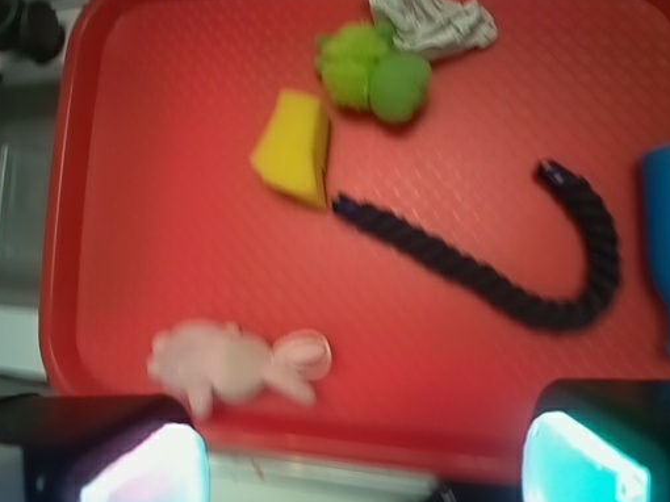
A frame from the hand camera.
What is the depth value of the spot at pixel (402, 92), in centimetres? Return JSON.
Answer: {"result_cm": 24.7}
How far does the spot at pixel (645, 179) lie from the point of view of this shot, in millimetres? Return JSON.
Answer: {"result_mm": 237}
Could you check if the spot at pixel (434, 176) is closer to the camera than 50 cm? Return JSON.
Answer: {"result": true}
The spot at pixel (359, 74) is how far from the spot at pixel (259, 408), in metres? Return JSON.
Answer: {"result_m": 0.212}
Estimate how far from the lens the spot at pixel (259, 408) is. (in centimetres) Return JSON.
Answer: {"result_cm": 27.1}
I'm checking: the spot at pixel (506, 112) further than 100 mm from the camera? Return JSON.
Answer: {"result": true}
